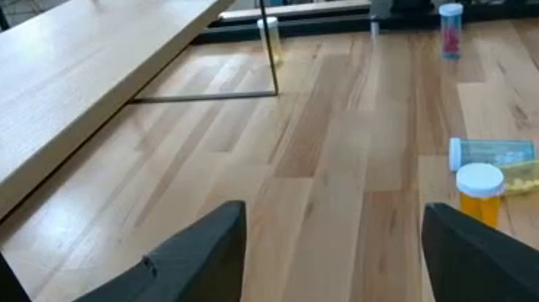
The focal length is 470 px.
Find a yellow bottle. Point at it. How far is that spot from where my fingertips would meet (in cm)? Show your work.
Where the fingertips would meet: pixel (344, 225), depth ≈ 11.0 cm
Yellow bottle: pixel (480, 177), depth ≈ 27.2 cm
Ahead = object depth - fingertip depth = 27.2 - 11.0 = 16.2 cm
Right of the fingertips ≈ 9.3 cm
Down from the fingertips ≈ 0.1 cm
Distance = sqrt(ahead^2 + right^2 + down^2) = sqrt(16.2^2 + 9.3^2 + 0.1^2) = 18.7 cm
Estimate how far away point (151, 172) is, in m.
0.449
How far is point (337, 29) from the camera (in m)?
0.717
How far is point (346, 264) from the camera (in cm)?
31.0
